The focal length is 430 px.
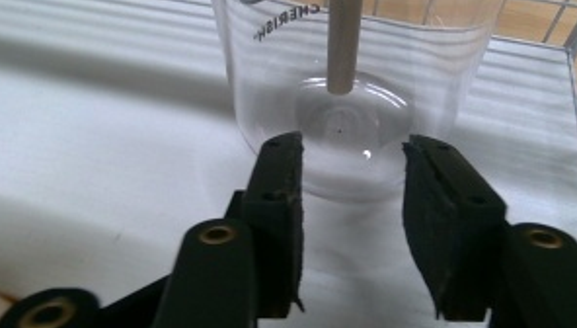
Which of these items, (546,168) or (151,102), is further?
(151,102)

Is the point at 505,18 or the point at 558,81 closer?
the point at 558,81

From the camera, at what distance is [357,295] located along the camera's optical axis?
120 millimetres

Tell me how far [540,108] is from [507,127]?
2.0 cm

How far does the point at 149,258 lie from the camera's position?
0.130 metres

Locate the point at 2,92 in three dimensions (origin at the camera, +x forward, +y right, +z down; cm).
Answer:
(17.3, -11.1, -2.8)

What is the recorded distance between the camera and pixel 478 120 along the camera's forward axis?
15.7cm

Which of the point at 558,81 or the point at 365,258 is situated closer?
the point at 365,258

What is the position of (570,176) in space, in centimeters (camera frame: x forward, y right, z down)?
(14.1, 9.8, 0.4)

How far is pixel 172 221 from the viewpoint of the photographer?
0.449 feet

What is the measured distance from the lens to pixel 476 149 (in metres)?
0.148

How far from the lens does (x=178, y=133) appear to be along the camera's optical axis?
0.157 m

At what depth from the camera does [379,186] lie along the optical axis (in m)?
0.138

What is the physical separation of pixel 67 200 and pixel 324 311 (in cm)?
9.0

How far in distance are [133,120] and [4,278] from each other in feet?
0.210

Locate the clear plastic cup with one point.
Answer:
[359,69]

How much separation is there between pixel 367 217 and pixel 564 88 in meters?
0.107

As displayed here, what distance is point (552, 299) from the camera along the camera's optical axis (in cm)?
5.2
